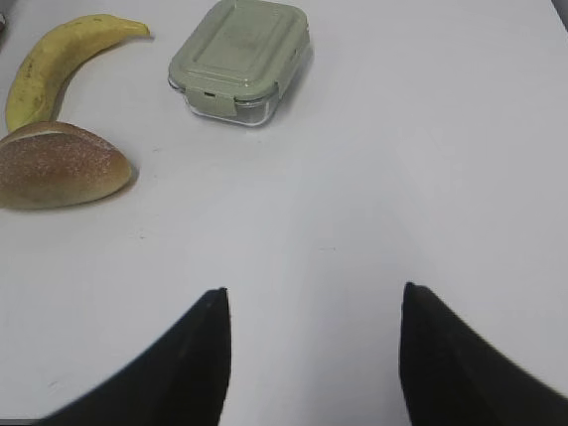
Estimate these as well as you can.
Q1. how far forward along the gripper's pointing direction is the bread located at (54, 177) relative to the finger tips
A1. 258 mm

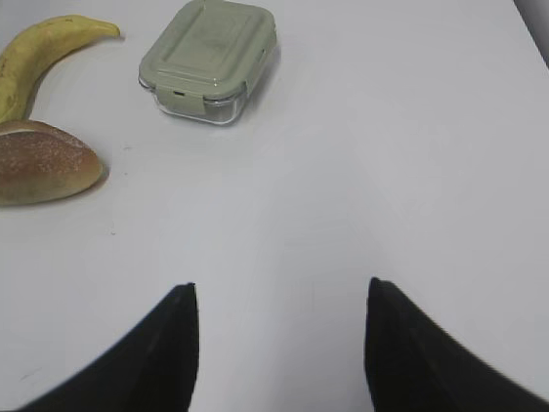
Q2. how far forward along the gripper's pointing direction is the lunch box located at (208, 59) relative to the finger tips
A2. 360 mm

